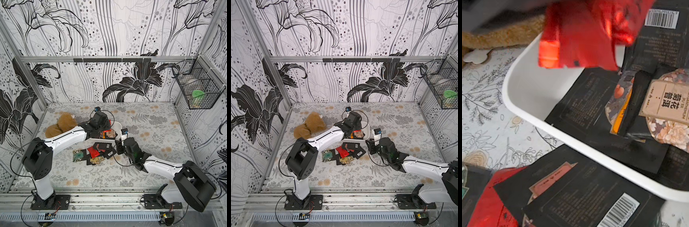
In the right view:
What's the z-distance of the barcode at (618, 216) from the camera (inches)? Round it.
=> About 8 in.
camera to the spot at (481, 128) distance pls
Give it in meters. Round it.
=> About 0.37 m.
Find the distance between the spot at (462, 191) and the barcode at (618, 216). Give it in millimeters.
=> About 177 mm.
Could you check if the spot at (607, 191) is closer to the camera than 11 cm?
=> No.
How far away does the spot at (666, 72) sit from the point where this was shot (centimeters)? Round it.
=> About 24 cm.
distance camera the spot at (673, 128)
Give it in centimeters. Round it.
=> About 21 cm.
